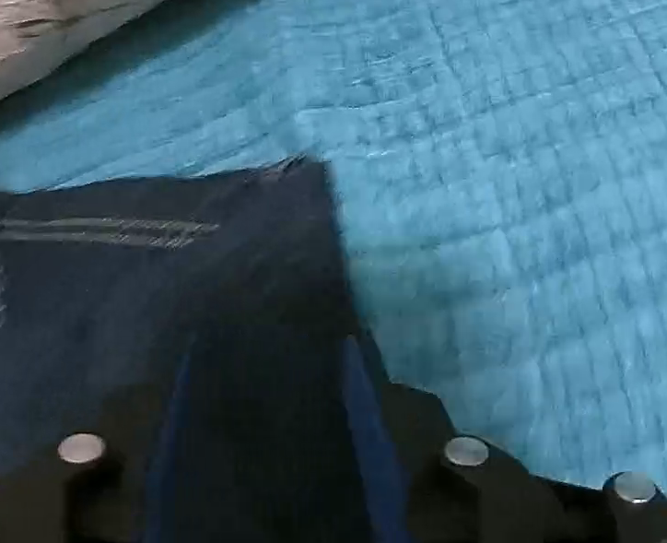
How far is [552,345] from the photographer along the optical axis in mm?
145

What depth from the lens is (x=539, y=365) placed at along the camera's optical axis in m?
0.145

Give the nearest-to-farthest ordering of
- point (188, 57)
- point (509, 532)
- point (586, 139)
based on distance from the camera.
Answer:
point (509, 532), point (586, 139), point (188, 57)

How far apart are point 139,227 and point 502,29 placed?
143 millimetres

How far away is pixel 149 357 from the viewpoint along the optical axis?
171mm

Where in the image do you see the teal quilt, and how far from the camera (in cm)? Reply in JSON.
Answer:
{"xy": [633, 154], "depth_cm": 15.1}

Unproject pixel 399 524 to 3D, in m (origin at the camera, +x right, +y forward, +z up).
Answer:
(0.010, 0.076, -0.036)

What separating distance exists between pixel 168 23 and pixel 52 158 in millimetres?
79

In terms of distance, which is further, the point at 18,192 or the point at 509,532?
the point at 18,192

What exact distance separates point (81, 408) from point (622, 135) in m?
0.188

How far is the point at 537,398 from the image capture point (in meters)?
0.143

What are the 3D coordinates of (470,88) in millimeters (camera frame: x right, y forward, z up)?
(45, 175, 58)

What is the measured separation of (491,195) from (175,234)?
4.00 inches

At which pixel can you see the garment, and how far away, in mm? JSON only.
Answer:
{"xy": [126, 301], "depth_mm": 182}

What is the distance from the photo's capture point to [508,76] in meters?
0.171

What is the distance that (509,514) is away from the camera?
7.2cm

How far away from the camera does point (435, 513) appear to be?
0.078m

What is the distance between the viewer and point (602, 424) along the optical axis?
0.135 meters
